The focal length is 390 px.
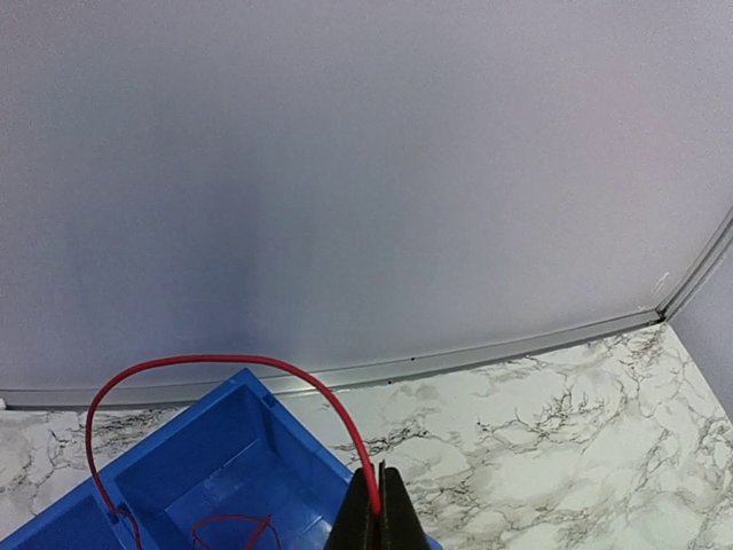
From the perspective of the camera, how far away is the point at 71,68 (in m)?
0.152

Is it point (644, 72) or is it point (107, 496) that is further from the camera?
point (644, 72)

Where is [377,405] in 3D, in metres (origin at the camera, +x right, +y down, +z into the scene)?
(0.004, 0.134, 0.412)

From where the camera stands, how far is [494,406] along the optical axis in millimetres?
426

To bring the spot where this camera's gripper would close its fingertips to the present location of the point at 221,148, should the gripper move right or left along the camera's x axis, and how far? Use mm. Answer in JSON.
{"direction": "left", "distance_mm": 98}

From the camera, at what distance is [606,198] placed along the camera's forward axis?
345 mm

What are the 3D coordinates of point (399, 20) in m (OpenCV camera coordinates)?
(0.015, -0.153, 0.190)

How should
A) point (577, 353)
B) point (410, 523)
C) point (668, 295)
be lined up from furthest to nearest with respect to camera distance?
point (668, 295), point (577, 353), point (410, 523)

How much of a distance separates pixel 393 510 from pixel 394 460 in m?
0.328

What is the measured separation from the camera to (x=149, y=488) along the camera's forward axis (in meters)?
0.251

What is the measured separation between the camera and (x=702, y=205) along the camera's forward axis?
407mm

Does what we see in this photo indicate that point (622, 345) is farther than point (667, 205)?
Yes

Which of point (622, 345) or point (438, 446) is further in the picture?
point (622, 345)

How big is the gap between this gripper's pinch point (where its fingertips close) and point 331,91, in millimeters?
210

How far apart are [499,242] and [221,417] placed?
0.293 metres

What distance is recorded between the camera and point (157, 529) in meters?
0.220

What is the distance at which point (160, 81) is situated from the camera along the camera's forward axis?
179mm

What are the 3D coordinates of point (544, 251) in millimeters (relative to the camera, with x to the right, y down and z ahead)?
(180, -33, 381)

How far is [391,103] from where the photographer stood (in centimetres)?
23.0

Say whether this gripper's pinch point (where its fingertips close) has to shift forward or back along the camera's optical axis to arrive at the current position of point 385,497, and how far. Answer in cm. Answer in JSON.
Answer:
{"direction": "back", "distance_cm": 1.8}

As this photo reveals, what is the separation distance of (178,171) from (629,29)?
34.9 centimetres

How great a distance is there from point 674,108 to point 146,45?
437 millimetres

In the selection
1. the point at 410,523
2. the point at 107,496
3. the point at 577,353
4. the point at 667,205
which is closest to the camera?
the point at 410,523

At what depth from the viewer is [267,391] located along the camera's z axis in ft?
0.936

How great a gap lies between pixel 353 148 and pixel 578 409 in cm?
41.9

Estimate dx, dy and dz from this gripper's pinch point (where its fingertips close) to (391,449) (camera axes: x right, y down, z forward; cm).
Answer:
(1.7, 12.0, 28.4)

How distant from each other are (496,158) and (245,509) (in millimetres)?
377
